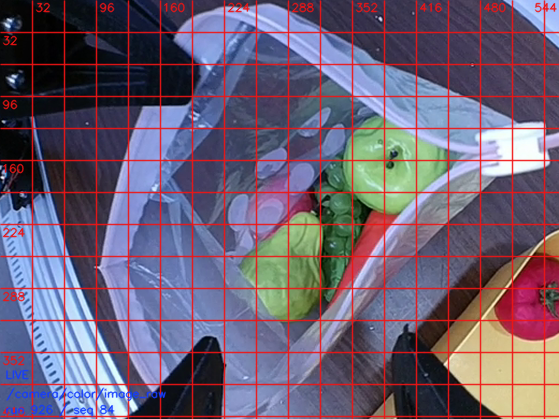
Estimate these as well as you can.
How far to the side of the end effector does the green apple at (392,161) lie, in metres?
Right by 0.059 metres
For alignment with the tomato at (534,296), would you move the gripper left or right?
Right
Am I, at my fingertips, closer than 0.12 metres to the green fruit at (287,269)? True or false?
False
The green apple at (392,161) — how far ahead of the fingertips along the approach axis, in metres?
Roughly 0.161 metres
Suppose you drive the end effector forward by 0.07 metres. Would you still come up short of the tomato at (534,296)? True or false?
True
